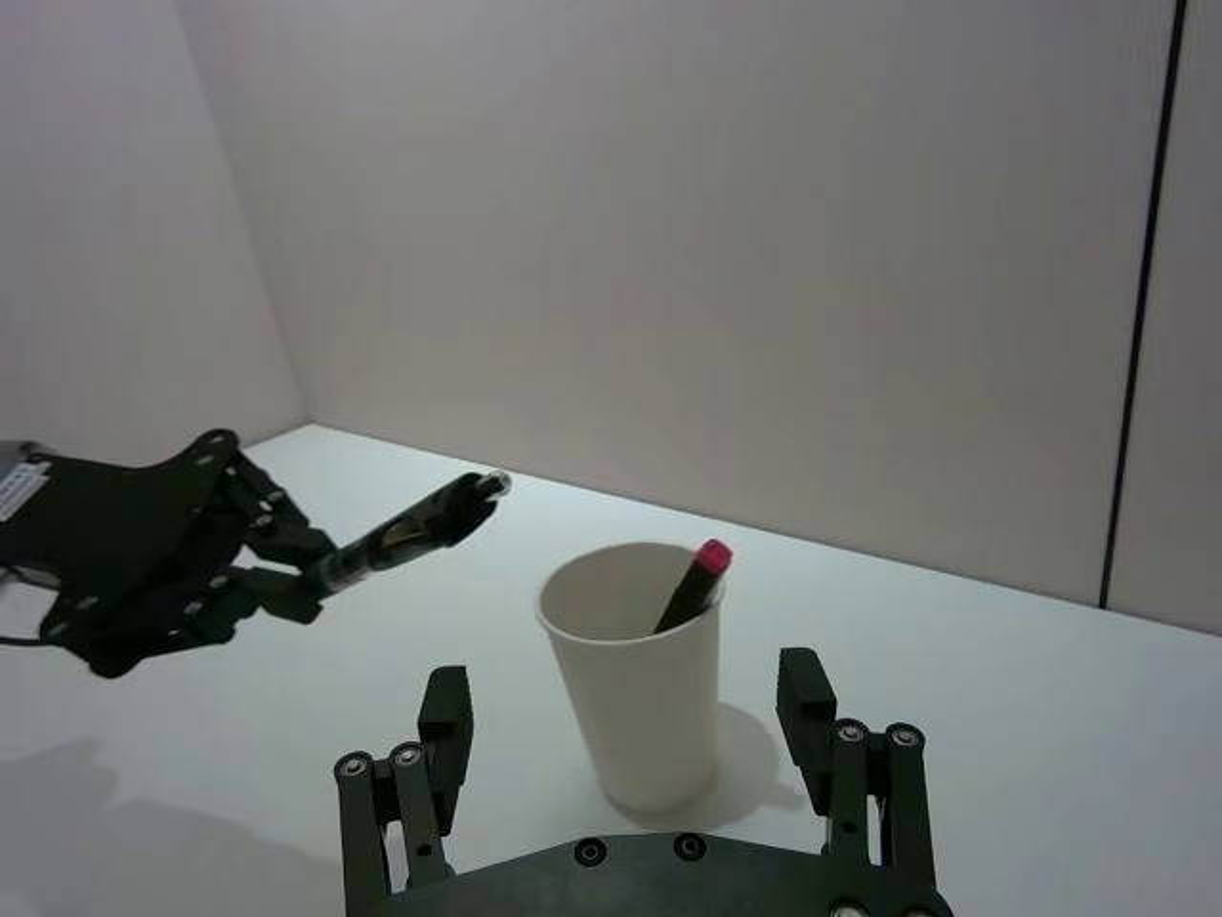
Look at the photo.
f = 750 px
Question: What width must the gripper clear to close on the cup? (in m)
Answer: Approximately 0.072 m.

Question: Need the cup's length. (in m)
Answer: Approximately 0.131 m.

Question: The cup — depth? (in m)
Answer: Approximately 0.322 m.

